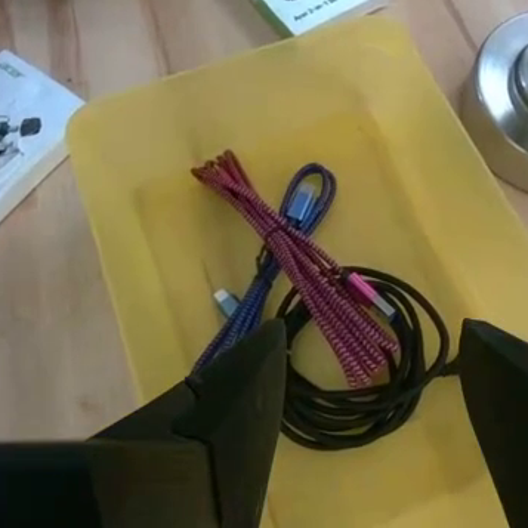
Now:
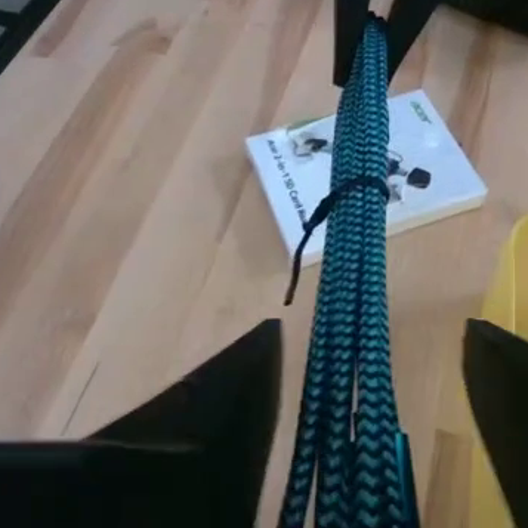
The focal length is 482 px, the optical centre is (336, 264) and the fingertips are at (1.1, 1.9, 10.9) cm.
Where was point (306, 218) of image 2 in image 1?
out of view
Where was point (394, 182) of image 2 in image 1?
[9, 141]
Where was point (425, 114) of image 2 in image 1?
[16, 70]
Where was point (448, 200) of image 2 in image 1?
[62, 131]
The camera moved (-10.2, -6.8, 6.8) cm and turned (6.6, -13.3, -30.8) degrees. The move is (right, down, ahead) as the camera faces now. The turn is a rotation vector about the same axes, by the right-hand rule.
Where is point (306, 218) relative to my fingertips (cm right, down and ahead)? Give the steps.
Match in image 1: out of view, so can't triangulate
Depth by eye: about 25.4 cm
Right of the camera = (x - centre x) * depth / focal length = (306 - 336) * 25.4 / 482 = -1.6 cm
Down from the camera = (y - centre y) * depth / focal length = (218 - 264) * 25.4 / 482 = -2.4 cm
From the fingertips = (right, down, depth) - fingertips = (-1.6, -2.4, 25.4) - (1.1, 1.9, 10.9) = (-2.7, -4.3, 14.5) cm
Between the fingers? no
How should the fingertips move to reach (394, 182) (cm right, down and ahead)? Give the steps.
Match in image 1: (9, 141)
Lens distortion: small
With the camera's turn undone = (9, 141) rotated by (-6.6, 13.3, 30.8) degrees = (233, 103)
Shift in x = 233 - 394 = -161 px
Pixels from centre = 233 - 336 = -103 px
Depth = (focal length * move right - pixels from centre * move ahead) / shift = (482 * (-10.2) - (-103) * 6.8) / (-161) = (-4916.4 - (-700.4)) / (-161) = -4216 / (-161) = 26.2 cm
Right of the camera = (x - centre x) * depth / focal length = (394 - 336) * 26.2 / 482 = 3.2 cm
Down from the camera = (y - centre y) * depth / focal length = (182 - 264) * 26.2 / 482 = -4.5 cm
From the fingertips = (right, down, depth) - fingertips = (3.2, -4.5, 26.2) - (1.1, 1.9, 10.9) = (2.1, -6.4, 15.3) cm
Between the fingers? no
